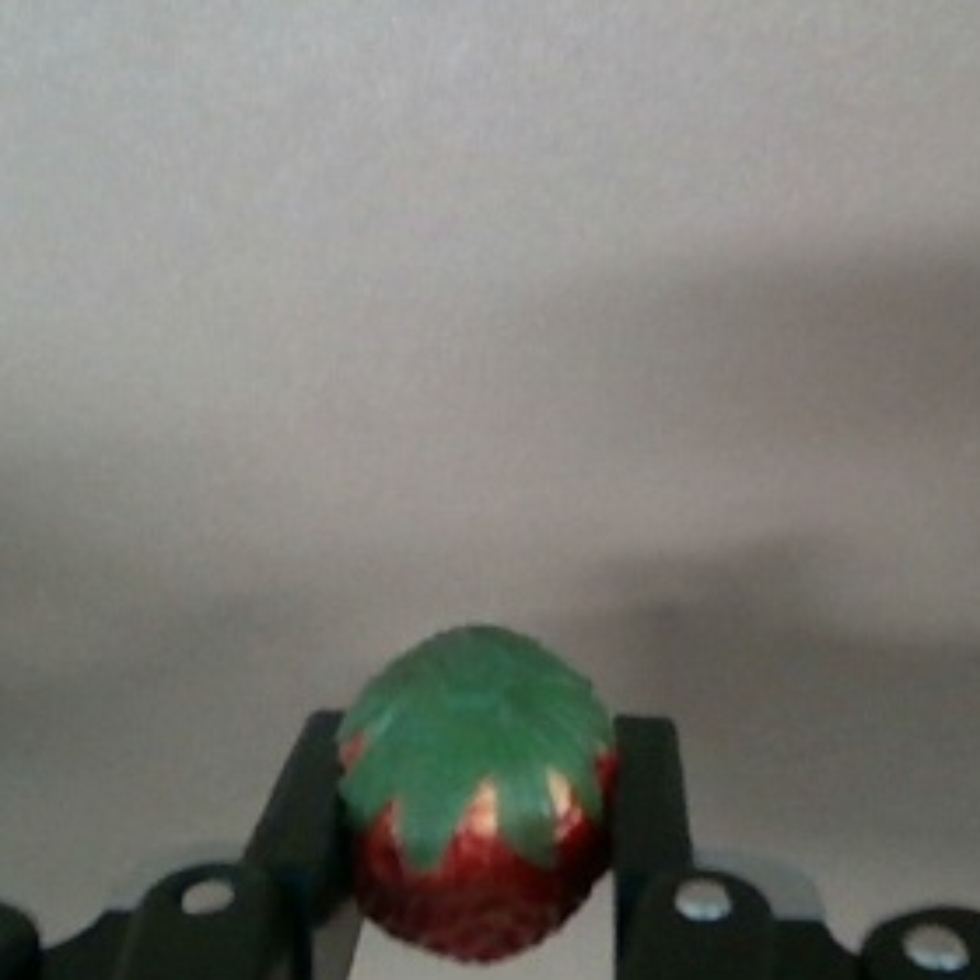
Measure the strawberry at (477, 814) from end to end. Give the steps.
Actual size ≈ 3.3 cm
Endpoints: (477, 628), (477, 960)
Apparent size = 960 − 628 = 332 px
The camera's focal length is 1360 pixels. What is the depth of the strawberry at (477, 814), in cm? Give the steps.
Distance from the camera = focal length × actual size ÷ apparent size = 1360 × 3.3 ÷ 332 = 13.5 cm
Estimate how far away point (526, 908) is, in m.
0.129
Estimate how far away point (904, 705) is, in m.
0.209
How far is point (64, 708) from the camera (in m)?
0.229
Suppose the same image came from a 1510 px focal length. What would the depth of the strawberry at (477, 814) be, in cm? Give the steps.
Distance from the camera = focal length × actual size ÷ apparent size = 1510 × 3.3 ÷ 332 = 15.0 cm
